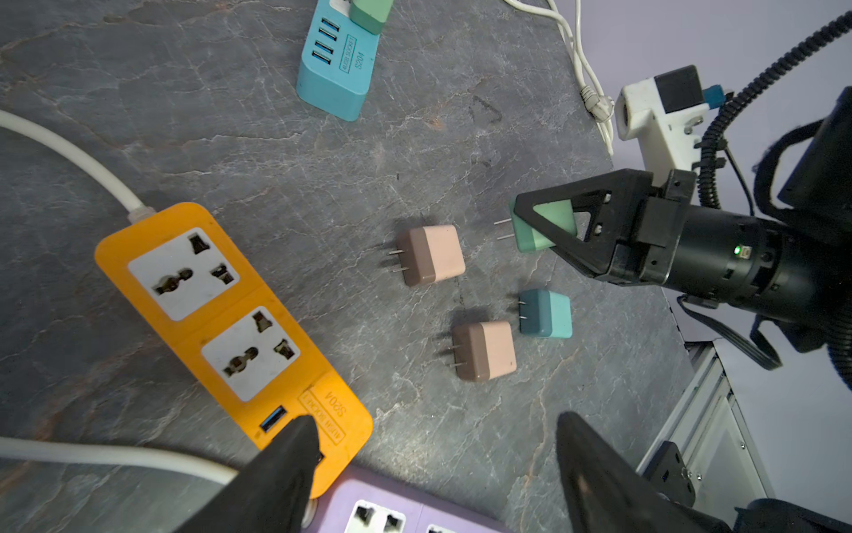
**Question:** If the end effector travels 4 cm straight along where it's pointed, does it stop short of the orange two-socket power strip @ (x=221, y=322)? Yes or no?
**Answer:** Yes

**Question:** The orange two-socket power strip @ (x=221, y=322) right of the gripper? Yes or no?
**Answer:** No

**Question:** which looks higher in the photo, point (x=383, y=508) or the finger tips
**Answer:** The finger tips

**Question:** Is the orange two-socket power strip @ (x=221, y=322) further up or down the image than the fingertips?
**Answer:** Up

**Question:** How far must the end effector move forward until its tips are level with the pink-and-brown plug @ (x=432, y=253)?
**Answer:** Around 14.6 cm

